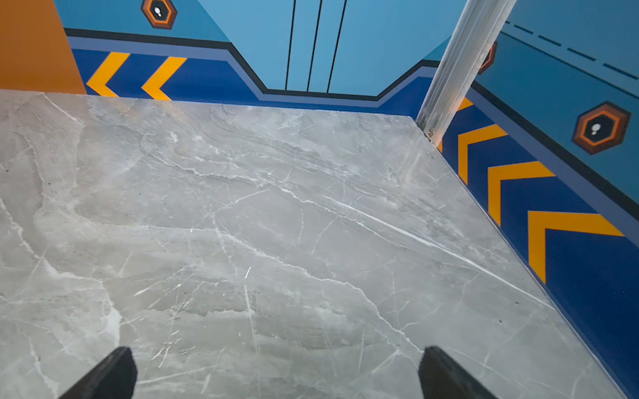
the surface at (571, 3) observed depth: 13.9 inches.
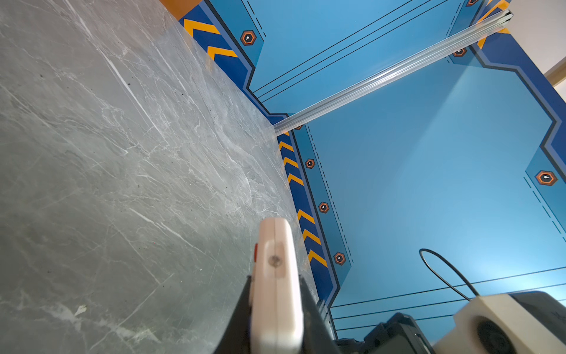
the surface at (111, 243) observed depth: 7.8 inches.
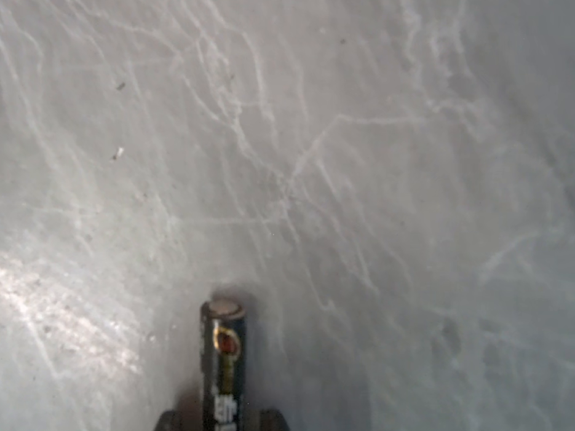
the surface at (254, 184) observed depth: 3.6 inches.
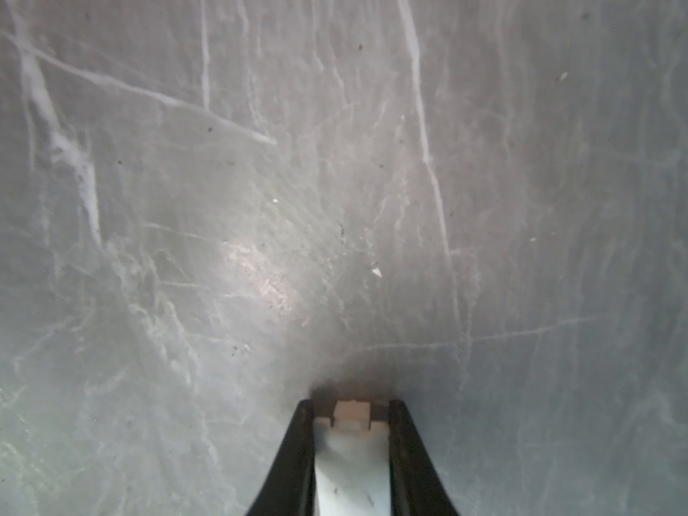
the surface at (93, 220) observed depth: 3.6 inches.
